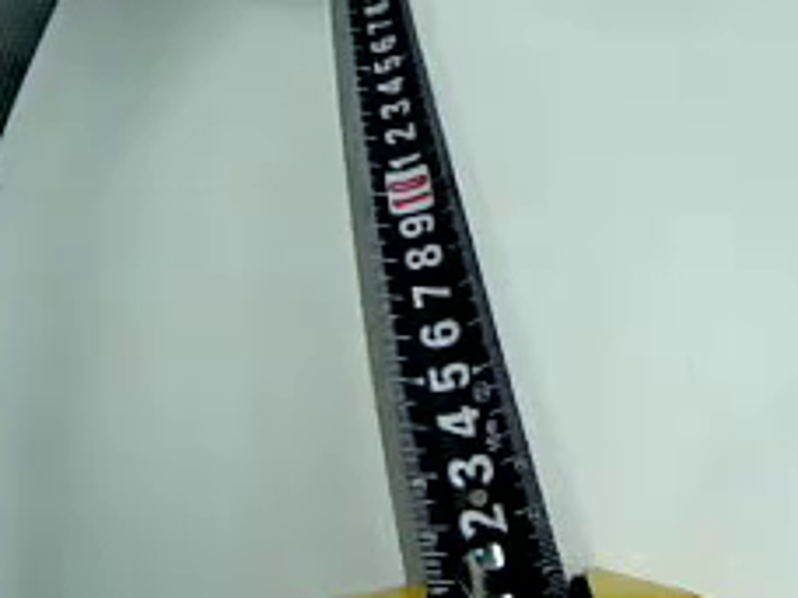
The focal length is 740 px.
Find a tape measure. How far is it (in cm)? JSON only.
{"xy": [481, 540], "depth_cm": 12.4}
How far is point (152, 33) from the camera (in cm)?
24.9
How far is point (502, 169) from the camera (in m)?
0.187
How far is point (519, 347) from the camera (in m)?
0.155
